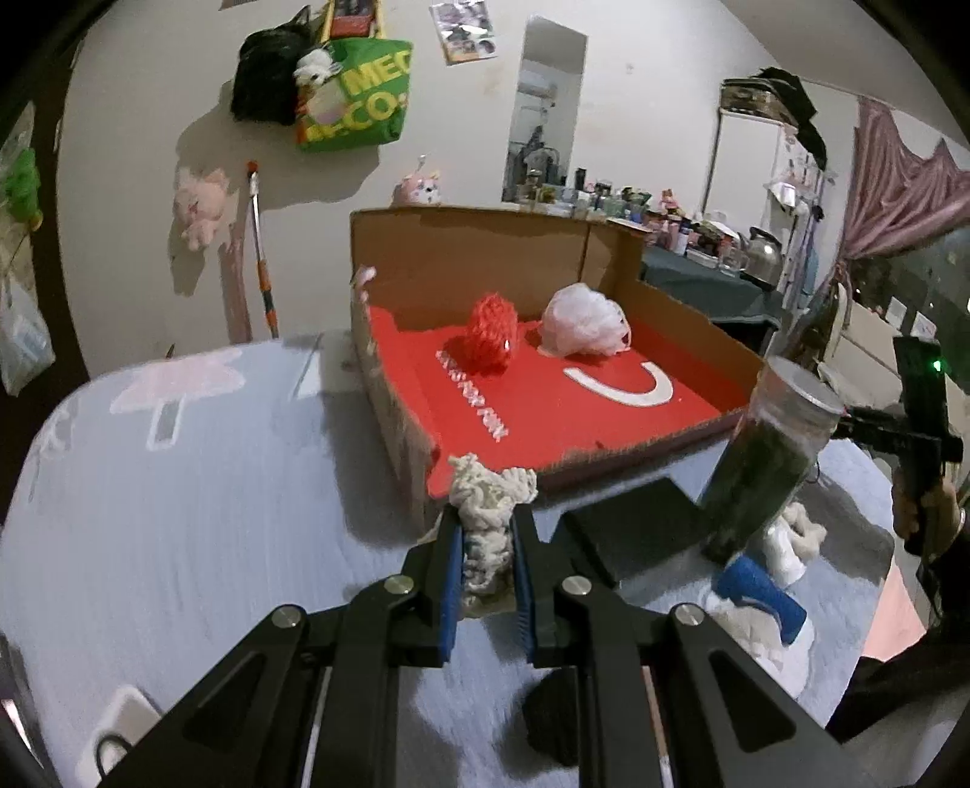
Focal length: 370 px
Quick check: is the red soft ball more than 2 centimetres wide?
Yes.

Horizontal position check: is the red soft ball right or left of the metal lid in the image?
left

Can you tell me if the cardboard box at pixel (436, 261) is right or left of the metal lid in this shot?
left

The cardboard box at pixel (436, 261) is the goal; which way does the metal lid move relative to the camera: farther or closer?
farther

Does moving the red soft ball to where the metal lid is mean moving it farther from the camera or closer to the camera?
closer

